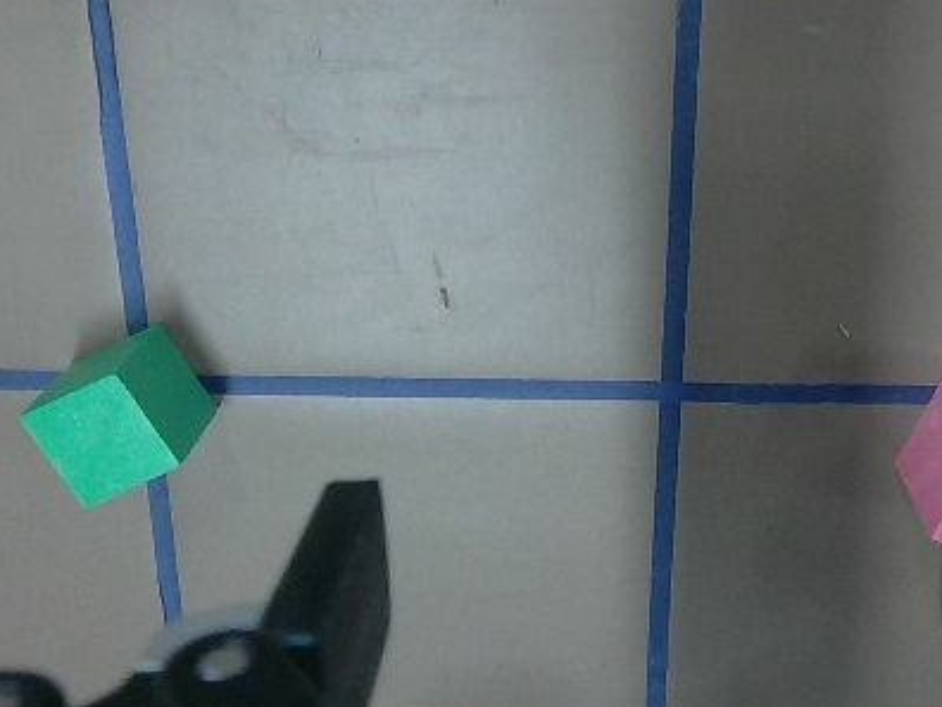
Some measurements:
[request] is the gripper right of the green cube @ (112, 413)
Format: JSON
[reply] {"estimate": true}
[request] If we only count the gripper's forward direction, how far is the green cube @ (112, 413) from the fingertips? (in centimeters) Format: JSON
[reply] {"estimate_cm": 27.3}
